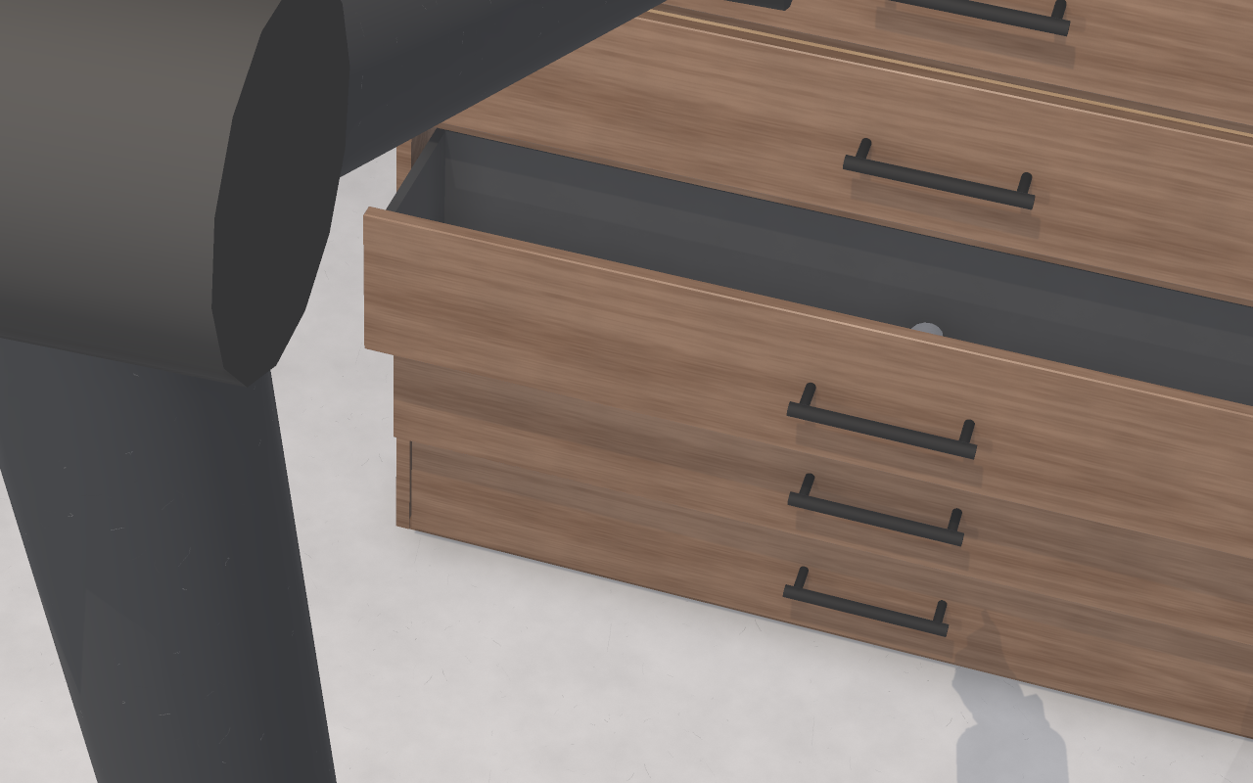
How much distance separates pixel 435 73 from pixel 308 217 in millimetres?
85

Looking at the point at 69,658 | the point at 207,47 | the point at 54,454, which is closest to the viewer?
the point at 207,47

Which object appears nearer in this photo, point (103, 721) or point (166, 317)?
point (166, 317)

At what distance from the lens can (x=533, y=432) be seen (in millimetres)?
2098

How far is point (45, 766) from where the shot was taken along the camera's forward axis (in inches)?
81.22

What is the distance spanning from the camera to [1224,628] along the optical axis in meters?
2.018

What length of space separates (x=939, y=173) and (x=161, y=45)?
1.586m

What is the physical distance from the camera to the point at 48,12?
1.091 feet

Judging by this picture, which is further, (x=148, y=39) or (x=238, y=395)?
(x=238, y=395)

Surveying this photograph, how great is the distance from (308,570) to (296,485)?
0.359ft

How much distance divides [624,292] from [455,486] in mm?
398

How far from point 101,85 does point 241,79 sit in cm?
1.8

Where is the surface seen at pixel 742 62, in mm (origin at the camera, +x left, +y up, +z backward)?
(-85, 241, -1873)

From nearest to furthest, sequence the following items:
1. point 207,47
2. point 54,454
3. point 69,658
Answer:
point 207,47
point 54,454
point 69,658

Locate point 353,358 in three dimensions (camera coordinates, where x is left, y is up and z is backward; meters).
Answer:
(0.263, 0.032, -2.470)

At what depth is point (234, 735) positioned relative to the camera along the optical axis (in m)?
0.449

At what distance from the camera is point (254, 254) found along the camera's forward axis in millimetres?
346

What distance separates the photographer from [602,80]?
1919 mm

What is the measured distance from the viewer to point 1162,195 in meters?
1.842

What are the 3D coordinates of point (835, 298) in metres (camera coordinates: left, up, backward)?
(-0.166, 0.074, -2.043)

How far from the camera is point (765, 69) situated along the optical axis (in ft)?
6.139

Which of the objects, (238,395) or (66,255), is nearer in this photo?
(66,255)

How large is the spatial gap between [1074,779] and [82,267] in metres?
1.869
